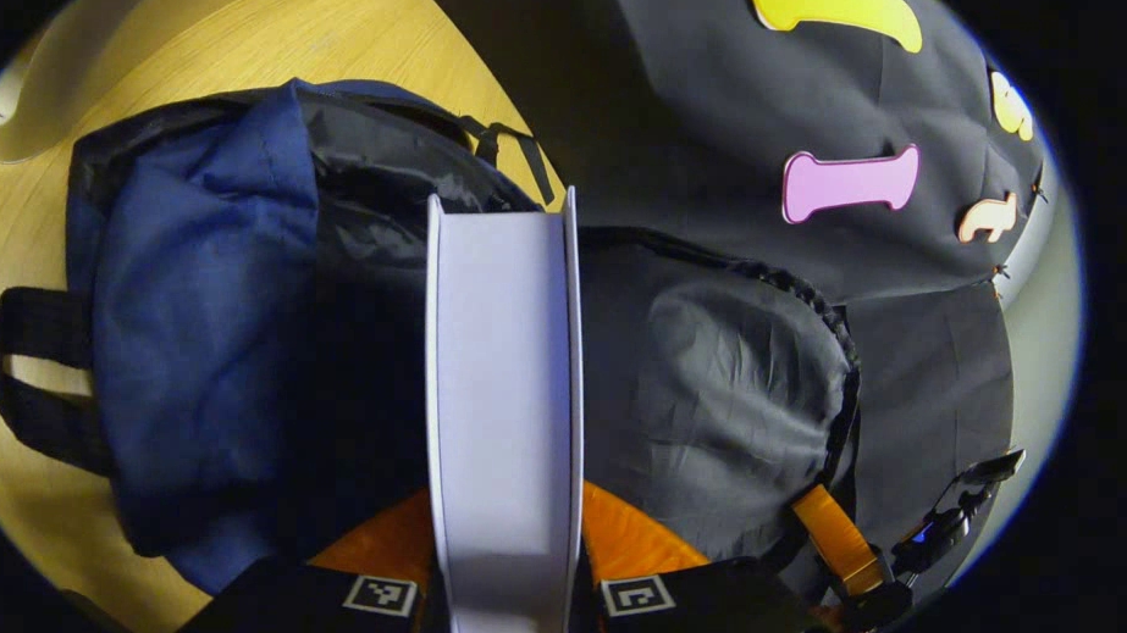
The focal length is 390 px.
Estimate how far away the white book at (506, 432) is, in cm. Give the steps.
Physical span ≈ 3.9 cm
Opposite edges: (427, 432), (581, 432)
Span in pixels = 581 − 427 = 154 px
Distance = focal length × physical span ÷ span in pixels = 390 × 3.9 ÷ 154 = 9.9 cm
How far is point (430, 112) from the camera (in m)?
0.218
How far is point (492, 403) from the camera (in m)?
0.094
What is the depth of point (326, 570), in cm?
6.5
